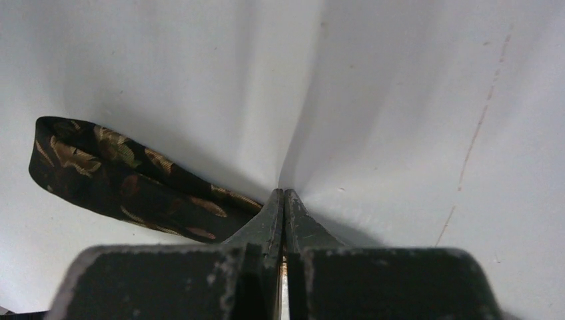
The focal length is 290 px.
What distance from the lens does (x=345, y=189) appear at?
0.139 m

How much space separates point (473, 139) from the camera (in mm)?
115

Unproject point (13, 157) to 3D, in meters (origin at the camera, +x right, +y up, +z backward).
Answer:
(-0.187, 0.002, -0.195)

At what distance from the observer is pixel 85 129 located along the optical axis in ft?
0.496

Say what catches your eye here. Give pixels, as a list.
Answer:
- tie [114,173]

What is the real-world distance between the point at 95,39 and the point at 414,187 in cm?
16.9

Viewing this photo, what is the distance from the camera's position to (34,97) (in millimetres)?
167

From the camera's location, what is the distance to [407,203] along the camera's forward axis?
13.4 cm

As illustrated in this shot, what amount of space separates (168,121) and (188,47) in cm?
4.1

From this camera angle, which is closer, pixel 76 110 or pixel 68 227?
pixel 76 110

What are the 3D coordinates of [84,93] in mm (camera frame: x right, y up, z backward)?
(-110, 37, -156)

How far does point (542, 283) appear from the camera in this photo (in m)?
0.134

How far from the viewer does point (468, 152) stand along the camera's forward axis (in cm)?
11.7

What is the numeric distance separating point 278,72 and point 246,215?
3.00 inches

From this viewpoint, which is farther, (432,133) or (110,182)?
(110,182)

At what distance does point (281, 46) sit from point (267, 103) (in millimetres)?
25

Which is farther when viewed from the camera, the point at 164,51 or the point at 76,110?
the point at 76,110

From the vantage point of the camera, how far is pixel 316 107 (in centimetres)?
12.6
